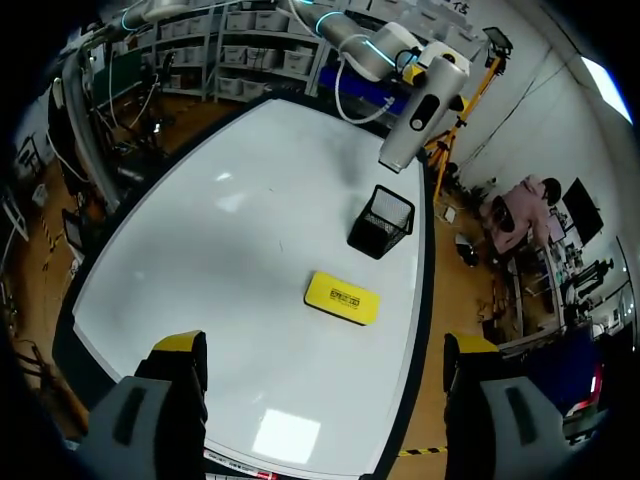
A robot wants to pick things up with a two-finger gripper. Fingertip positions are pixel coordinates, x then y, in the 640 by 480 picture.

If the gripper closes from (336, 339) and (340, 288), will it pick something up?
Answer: No

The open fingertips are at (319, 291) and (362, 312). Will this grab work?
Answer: No

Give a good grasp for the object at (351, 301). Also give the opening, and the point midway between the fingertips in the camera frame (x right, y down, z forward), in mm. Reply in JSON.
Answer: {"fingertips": [[329, 326], [350, 279]], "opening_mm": 87, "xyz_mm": [24, 88, 315]}

